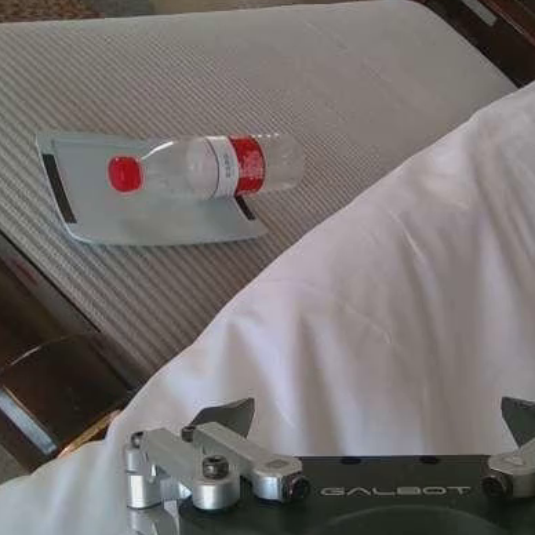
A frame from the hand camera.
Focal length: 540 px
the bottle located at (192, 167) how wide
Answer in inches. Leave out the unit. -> 2.4
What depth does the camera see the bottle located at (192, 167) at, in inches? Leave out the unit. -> 21.1
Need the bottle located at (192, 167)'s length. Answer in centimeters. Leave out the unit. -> 20.9
